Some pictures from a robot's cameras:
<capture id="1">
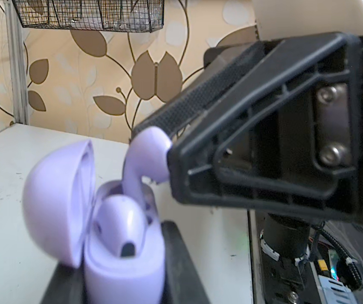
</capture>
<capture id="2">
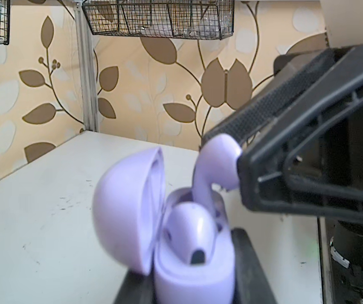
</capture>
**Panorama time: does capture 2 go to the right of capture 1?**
no

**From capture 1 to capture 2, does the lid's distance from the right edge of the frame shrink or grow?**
shrink

